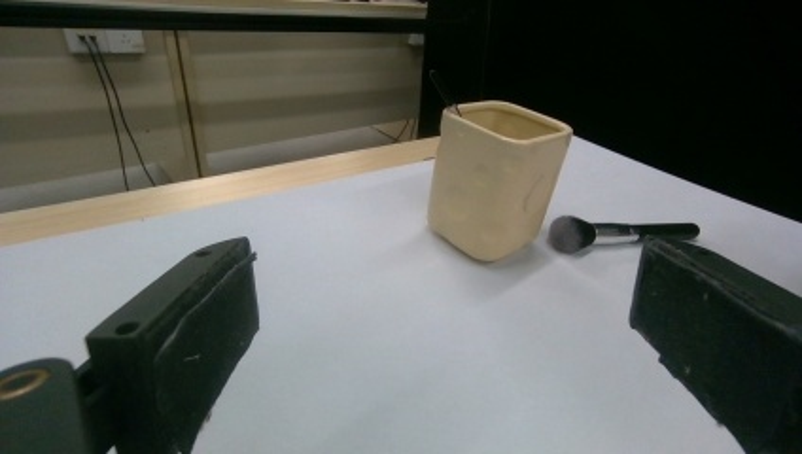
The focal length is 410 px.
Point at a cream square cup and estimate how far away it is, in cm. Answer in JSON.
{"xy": [496, 174], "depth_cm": 29.0}
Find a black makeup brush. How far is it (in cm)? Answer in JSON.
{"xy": [613, 231], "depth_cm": 37.3}
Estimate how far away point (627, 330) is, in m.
0.290
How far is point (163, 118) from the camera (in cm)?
127.1
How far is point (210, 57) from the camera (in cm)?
128.4
